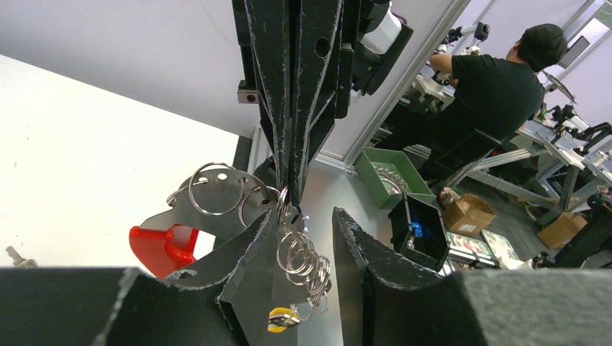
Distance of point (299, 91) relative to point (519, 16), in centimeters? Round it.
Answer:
337 centimeters.
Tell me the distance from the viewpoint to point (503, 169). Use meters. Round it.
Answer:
3.61 meters.
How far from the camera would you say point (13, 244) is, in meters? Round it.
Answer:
0.44 meters.
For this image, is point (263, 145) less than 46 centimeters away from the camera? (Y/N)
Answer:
N.
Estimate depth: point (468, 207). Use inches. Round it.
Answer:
107 inches.
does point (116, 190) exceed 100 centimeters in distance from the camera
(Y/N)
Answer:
N.
